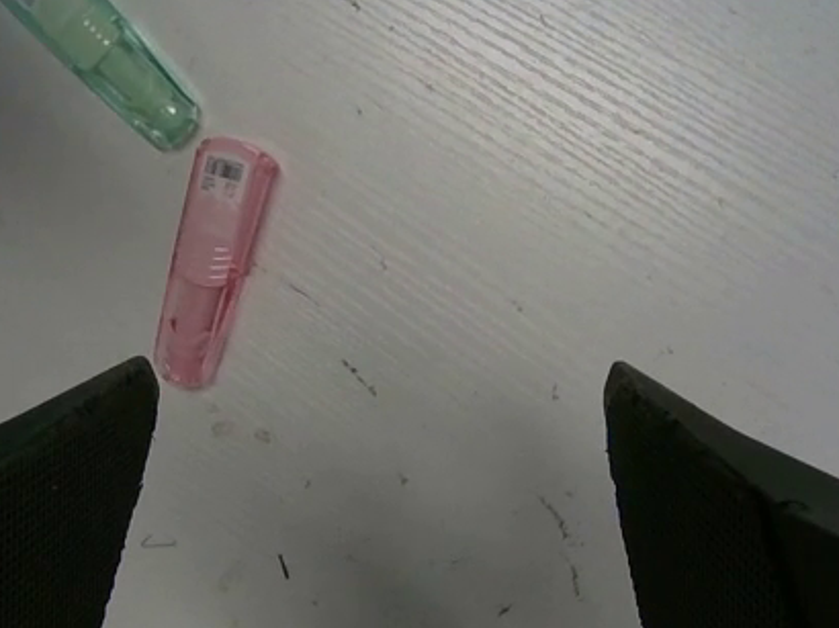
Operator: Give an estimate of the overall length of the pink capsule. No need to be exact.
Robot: 9 centimeters.
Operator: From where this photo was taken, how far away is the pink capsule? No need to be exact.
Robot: 26 centimeters.
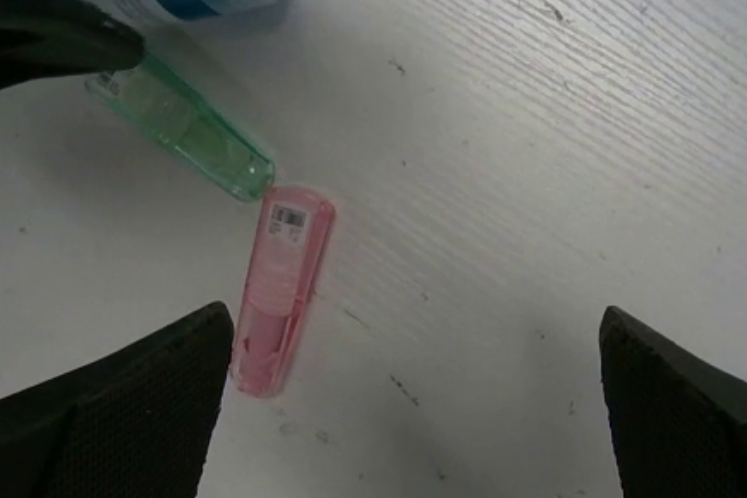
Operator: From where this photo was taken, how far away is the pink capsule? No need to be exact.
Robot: 26 centimeters.
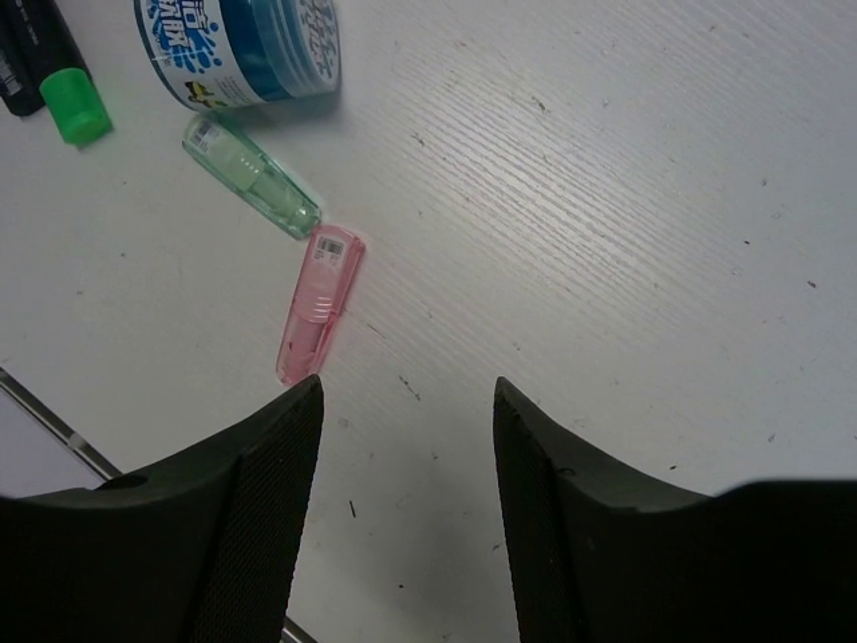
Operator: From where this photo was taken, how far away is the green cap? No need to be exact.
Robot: 28 centimeters.
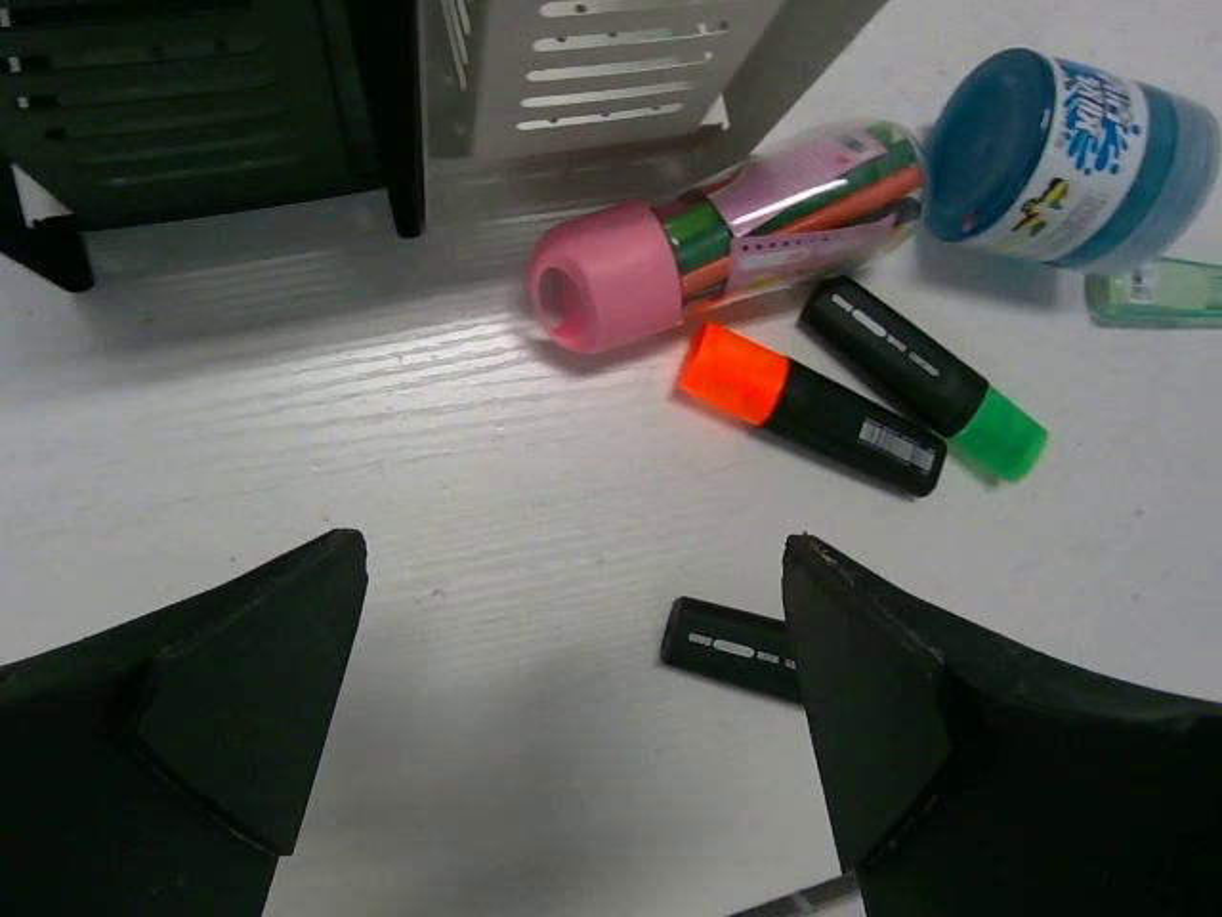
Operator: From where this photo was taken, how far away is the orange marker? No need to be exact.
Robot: 26 centimeters.
